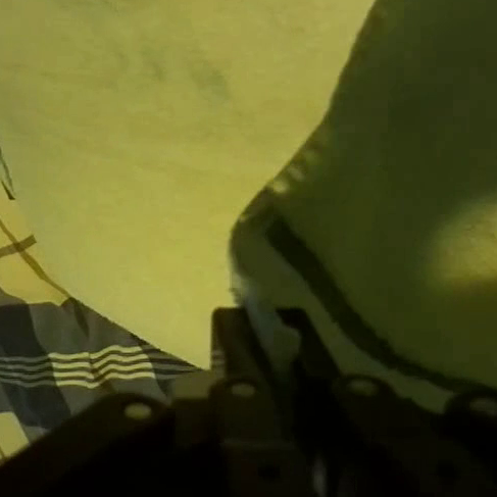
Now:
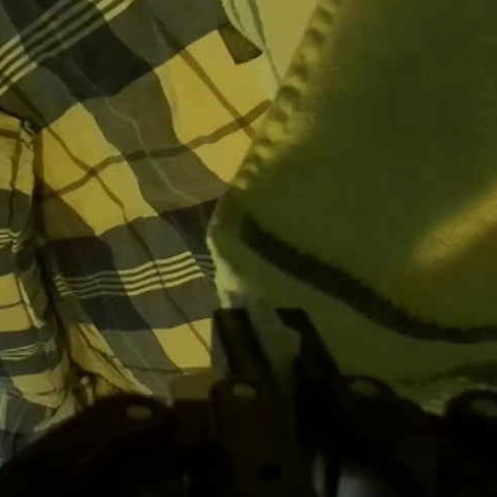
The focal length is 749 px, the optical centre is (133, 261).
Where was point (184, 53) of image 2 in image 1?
out of view
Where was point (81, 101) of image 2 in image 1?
out of view
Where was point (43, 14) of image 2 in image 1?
out of view
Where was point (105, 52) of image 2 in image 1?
out of view
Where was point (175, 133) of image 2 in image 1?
out of view
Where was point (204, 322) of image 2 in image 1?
out of view
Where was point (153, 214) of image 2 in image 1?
out of view
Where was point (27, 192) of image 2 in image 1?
out of view
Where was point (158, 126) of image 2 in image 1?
out of view
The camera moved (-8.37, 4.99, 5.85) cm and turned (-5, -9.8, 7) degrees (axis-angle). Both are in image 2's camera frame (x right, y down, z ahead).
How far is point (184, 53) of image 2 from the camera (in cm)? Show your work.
Match in image 1: out of view, so can't triangulate
Estimated depth: about 60.7 cm
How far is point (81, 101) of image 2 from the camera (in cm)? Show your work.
Match in image 1: out of view, so can't triangulate
Estimated depth: about 77.3 cm
